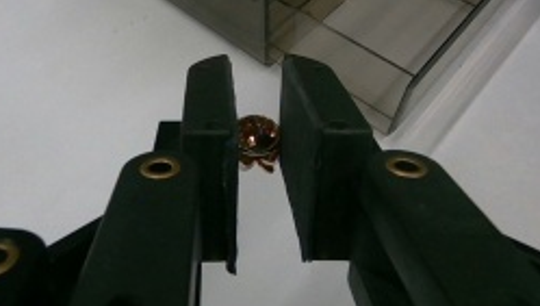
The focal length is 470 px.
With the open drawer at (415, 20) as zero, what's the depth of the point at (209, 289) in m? -0.053
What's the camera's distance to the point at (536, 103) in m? 0.185
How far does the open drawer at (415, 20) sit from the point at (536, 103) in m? 0.056
